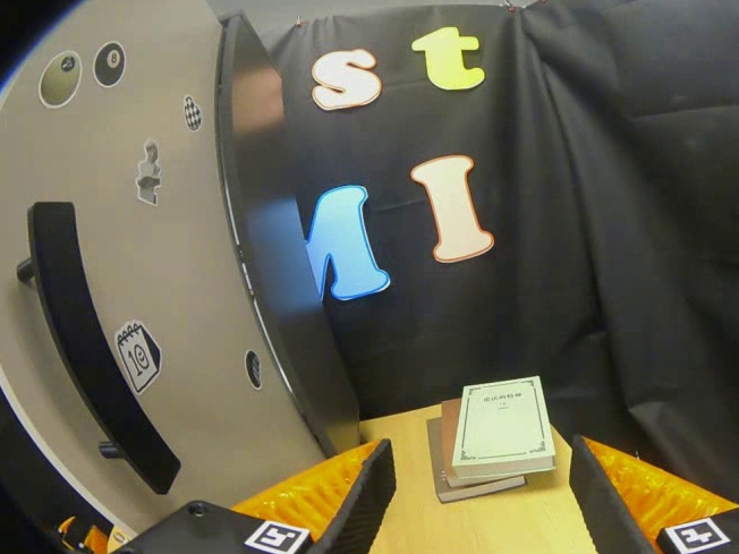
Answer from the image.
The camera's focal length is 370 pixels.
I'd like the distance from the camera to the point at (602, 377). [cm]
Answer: ~78.4 centimeters.
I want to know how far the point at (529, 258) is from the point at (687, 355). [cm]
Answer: ~49.3 centimeters.
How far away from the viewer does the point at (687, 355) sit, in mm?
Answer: ~548 millimeters.
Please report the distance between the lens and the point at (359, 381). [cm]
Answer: ~92.6 centimeters.
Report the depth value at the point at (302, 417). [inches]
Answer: ~17.1 inches.
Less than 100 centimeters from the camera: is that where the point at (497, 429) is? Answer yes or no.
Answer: Yes.
